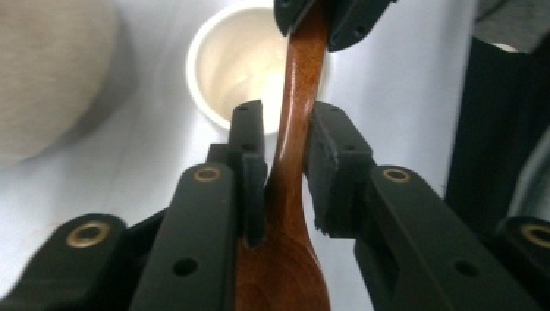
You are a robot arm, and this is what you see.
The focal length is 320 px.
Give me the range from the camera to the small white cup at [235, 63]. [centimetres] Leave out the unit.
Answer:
18.0
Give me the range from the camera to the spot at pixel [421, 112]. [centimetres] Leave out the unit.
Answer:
20.8
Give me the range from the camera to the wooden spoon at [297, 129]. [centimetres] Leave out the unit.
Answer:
9.5
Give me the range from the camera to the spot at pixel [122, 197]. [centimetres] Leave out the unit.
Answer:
19.6
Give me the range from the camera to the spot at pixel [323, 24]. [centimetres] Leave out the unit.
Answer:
9.4
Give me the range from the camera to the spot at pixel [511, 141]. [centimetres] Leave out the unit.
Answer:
22.7
